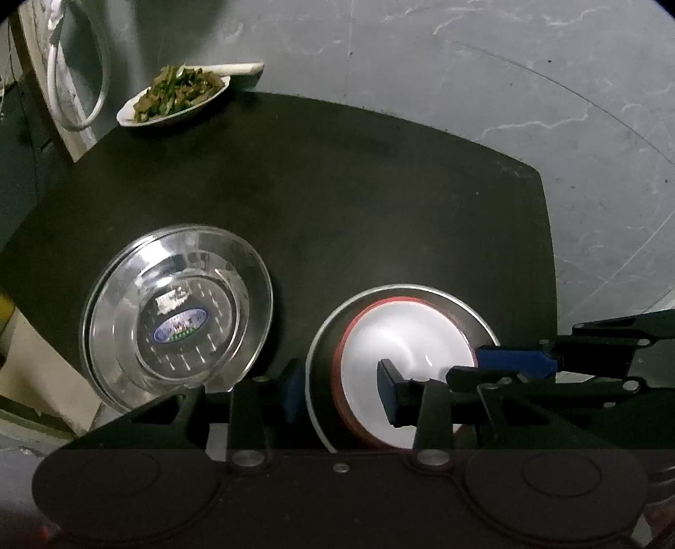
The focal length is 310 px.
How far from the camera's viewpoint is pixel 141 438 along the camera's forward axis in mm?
57

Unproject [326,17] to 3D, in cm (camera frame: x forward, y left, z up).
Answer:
(31.9, 1.7, 37.1)

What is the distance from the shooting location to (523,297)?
0.267 m

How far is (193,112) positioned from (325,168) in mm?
237

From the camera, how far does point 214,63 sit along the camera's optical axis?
421mm

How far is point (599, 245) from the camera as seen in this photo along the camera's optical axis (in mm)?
429

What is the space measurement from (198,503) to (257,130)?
430mm

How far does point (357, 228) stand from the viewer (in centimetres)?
29.6

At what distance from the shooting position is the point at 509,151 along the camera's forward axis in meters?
0.394

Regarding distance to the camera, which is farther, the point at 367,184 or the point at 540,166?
the point at 540,166

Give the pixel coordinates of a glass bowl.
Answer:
[190,321]

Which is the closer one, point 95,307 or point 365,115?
point 95,307

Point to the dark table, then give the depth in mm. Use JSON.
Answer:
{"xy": [359, 190], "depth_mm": 324}

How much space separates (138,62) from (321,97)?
430mm

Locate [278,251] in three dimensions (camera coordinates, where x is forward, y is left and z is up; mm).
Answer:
(277, 54, 29)

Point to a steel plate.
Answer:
(468, 311)

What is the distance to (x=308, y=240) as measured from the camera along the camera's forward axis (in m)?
0.285

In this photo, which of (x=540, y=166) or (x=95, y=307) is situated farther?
(x=540, y=166)

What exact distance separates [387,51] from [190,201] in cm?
32.7

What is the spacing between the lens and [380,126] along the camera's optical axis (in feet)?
1.322
